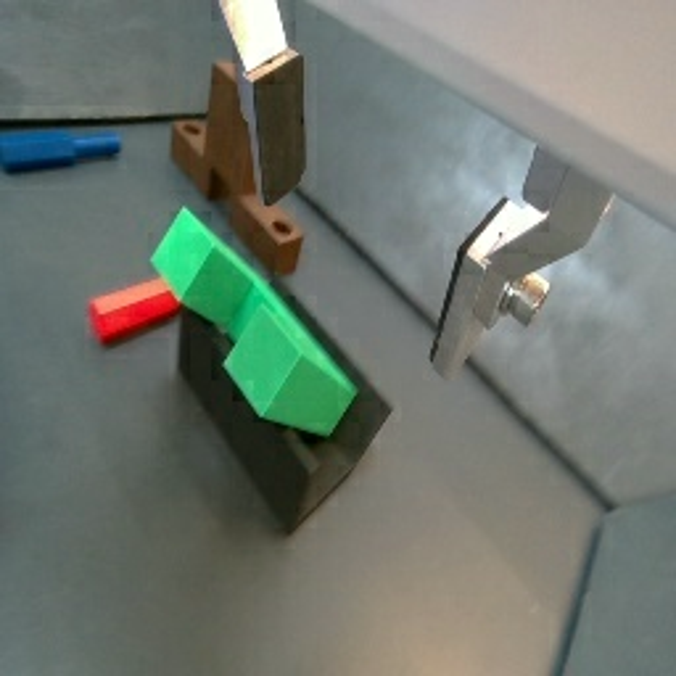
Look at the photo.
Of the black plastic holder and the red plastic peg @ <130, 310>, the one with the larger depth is the red plastic peg.
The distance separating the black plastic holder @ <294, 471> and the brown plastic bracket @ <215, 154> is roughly 27.0 centimetres.
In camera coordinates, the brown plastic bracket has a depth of 39.4 centimetres.
